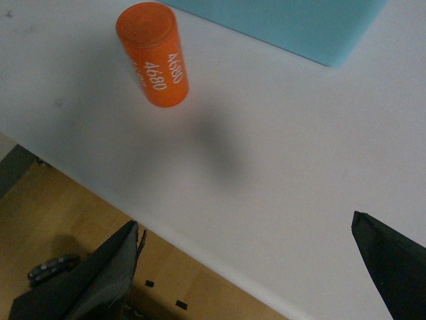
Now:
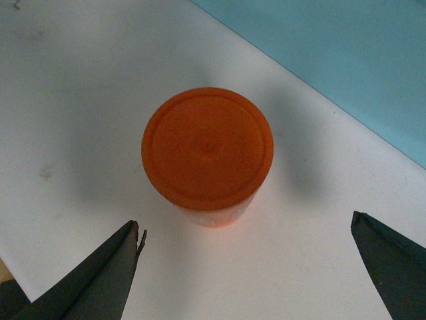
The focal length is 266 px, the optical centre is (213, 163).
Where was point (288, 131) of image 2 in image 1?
[206, 49]
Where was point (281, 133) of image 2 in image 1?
[202, 51]
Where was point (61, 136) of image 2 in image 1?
[62, 81]
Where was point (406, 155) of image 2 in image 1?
[278, 47]
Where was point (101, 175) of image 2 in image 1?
[94, 96]
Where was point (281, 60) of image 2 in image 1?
[193, 10]
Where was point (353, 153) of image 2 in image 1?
[248, 53]
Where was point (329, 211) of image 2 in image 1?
[239, 85]
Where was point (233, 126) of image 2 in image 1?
[157, 15]
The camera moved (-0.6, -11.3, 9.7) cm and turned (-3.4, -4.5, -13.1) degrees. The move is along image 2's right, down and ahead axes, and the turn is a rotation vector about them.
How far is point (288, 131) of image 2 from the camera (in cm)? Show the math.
Same point in image 1: (206, 49)
Lens distortion: small
Without the rotation = (206, 49) rotated by (3.4, 4.5, 13.1) degrees = (256, 33)
Parallax in y = 33 - 131 = -98 px
Pixels from centre = 33 - 163 = -130 px
Depth = (focal length * move down - pixels from centre * move ahead) / parallax = (266 * (-11.3) - (-130) * 9.7) / (-98) = (-3005.8 - (-1261)) / (-98) = -1744.8 / (-98) = 17.8 cm
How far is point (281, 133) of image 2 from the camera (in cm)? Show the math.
Same point in image 1: (202, 51)
Lens distortion: small
Without the rotation = (202, 51) rotated by (3.4, 4.5, 13.1) degrees = (251, 34)
Parallax in y = 34 - 133 = -99 px
Pixels from centre = 34 - 163 = -129 px
Depth = (focal length * move down - pixels from centre * move ahead) / parallax = (266 * (-11.3) - (-129) * 9.7) / (-99) = (-3005.8 - (-1251.3)) / (-99) = -1754.5 / (-99) = 17.7 cm
